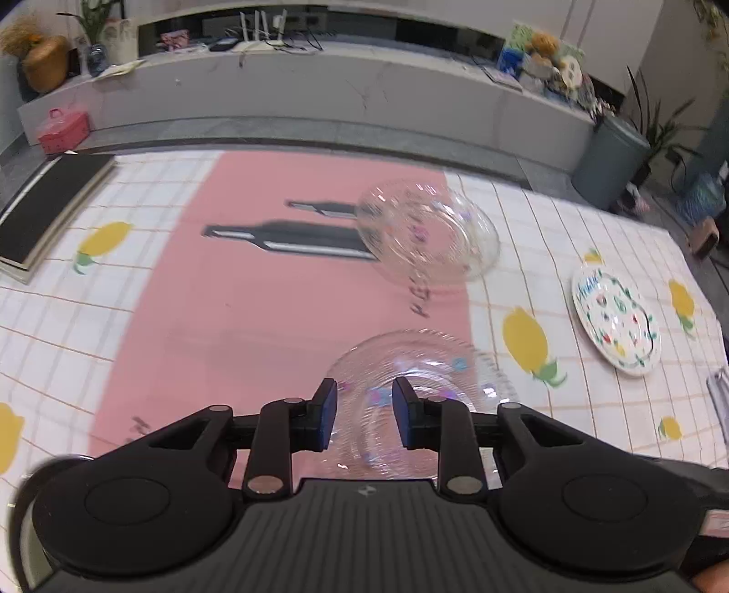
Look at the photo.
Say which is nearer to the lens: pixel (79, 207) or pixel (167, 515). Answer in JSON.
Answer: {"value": "pixel (167, 515)"}
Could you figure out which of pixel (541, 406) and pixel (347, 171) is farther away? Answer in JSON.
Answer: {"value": "pixel (347, 171)"}
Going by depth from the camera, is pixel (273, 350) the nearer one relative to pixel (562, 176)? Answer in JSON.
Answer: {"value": true}
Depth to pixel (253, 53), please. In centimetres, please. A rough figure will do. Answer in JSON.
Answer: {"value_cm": 101}
